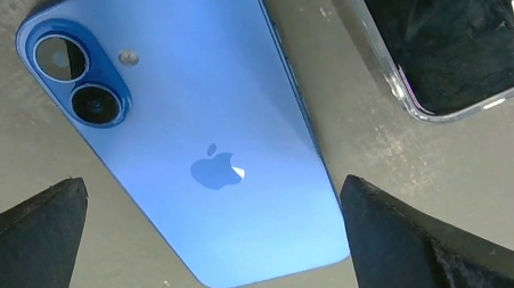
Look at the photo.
Question: What distance along the pointing axis separates the jaws from the blue phone at column 161, row 62?
Answer: roughly 1.6 centimetres

Question: Left or right of the gripper: the blue phone at column 161, row 62?
Answer: left

